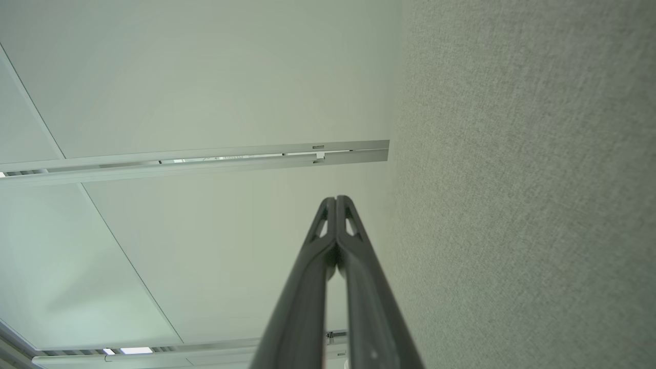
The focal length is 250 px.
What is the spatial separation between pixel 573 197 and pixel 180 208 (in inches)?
37.21

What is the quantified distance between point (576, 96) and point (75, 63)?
946 millimetres

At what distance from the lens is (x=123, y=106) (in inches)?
26.51

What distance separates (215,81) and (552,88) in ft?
2.33

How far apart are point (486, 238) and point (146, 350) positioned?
5.471 feet

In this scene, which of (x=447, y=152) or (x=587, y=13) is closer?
(x=587, y=13)

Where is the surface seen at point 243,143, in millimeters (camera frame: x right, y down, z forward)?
(-253, -121, 757)

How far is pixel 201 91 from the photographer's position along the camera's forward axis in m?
0.67

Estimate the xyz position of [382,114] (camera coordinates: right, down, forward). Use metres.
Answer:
(0.159, -0.201, 0.735)

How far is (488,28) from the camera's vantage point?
0.562 feet

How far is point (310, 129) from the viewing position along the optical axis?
0.75m

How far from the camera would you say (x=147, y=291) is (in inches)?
40.00

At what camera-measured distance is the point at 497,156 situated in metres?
0.17

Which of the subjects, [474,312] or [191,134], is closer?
[474,312]

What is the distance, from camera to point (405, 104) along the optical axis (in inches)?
13.53

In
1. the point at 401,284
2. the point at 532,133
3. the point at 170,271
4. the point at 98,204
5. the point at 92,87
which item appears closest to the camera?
the point at 532,133

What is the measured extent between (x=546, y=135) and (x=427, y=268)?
199 millimetres

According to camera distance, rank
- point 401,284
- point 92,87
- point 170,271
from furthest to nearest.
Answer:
point 170,271
point 92,87
point 401,284

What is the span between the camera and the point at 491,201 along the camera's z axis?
18.2 cm

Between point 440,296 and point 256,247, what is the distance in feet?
2.65

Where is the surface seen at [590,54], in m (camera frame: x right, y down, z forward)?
(0.120, -0.060, 0.109)

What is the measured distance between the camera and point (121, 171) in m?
0.73

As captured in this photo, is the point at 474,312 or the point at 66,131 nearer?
the point at 474,312
